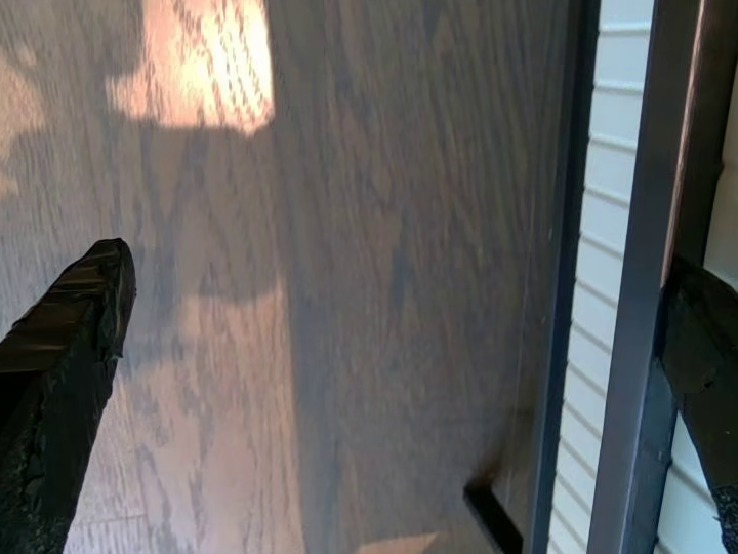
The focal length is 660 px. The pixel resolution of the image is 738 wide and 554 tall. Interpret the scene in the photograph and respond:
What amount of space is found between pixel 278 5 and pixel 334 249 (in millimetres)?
140

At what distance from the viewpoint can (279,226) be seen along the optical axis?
39.2 centimetres

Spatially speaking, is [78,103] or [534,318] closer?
[78,103]

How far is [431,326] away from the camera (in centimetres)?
44.0

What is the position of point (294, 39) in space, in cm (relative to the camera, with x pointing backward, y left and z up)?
(-36.2, 4.1, 12.9)

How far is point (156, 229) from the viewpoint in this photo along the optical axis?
1.224 ft

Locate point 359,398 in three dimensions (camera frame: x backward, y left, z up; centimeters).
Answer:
(-44.3, 0.8, -8.2)

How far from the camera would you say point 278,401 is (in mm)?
428

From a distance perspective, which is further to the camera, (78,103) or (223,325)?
(223,325)

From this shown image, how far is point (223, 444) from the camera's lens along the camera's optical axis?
0.427 metres

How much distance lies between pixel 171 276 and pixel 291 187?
8.8 centimetres

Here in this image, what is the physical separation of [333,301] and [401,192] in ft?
0.260

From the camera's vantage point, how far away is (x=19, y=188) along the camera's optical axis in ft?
1.140

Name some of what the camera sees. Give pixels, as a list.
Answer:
- bar handle [642,345]

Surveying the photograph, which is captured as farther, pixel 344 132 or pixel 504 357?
pixel 504 357

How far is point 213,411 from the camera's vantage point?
0.418 metres

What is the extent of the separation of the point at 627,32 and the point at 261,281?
0.235m

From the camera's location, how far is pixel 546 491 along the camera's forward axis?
1.213ft
